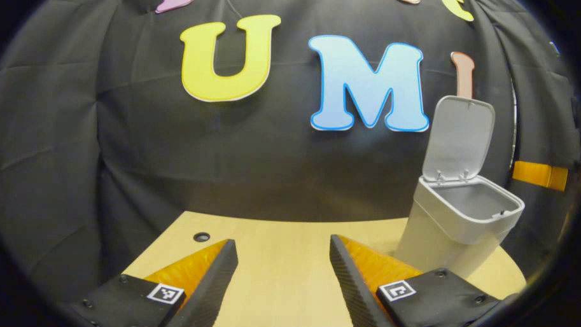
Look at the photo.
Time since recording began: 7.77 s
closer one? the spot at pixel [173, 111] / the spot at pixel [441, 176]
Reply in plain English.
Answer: Closer: the spot at pixel [441, 176]
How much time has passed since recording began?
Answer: 7.77 seconds
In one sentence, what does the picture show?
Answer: The picture shows a gripper's view of a wooden tabletop with an open grey bin on it, in front of a black backdrop with colourful letters.
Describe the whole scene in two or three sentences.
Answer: A light wooden table stands in front of a dark cloth backdrop decorated with large colourful letters, including a yellow U and a blue M. A small grey bin with its lid open sits on the right side of the table. Two black and orange gripper fingers with square markers reach in from the bottom of the picture.
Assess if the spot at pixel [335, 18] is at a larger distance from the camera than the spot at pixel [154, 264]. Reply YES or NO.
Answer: YES.
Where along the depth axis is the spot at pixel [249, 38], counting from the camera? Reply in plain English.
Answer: It's 21.7 inches away.
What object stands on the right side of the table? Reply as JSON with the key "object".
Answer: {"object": "small grey bin with an open lid"}
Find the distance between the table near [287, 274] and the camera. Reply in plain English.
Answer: Around 17.7 inches.
